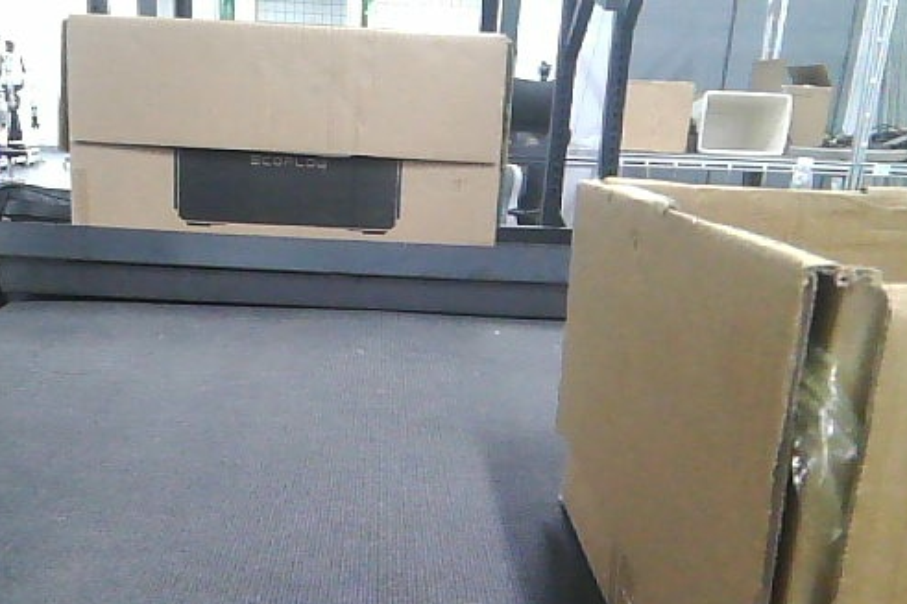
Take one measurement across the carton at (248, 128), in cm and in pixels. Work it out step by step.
Actual size ~ 47.4 cm
Endpoints: (68, 119), (505, 141)
Size in the image = sqrt((505 - 68)**2 + (141 - 119)**2) = 438 px
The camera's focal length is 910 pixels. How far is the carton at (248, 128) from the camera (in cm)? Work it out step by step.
Distance = focal length * actual size / size in the image = 910 * 47.4 / 438 = 98.5 cm
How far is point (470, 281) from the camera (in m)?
0.992
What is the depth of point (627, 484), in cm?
38.6
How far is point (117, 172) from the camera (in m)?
1.005
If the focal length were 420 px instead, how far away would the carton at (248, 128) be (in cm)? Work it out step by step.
Distance = focal length * actual size / size in the image = 420 * 47.4 / 438 = 45.5 cm
